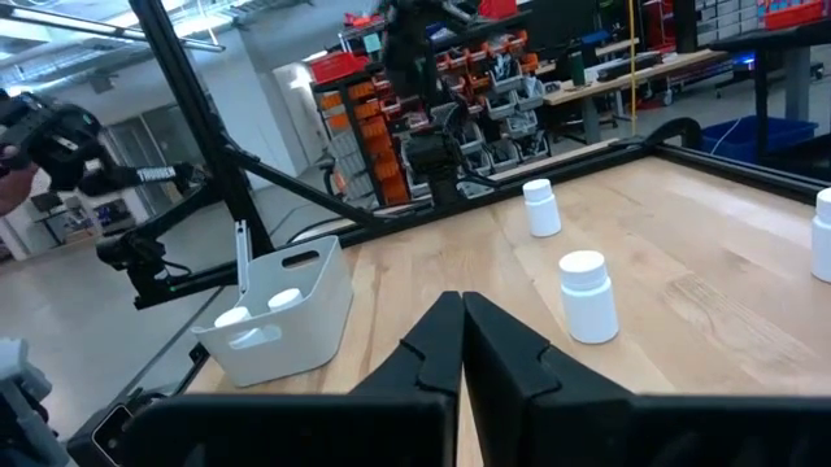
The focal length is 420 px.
I need to know which of the bottle at (584, 276) and the basket at (335, 65) is farther from the camera.
[A] the basket
[B] the bottle
[A]

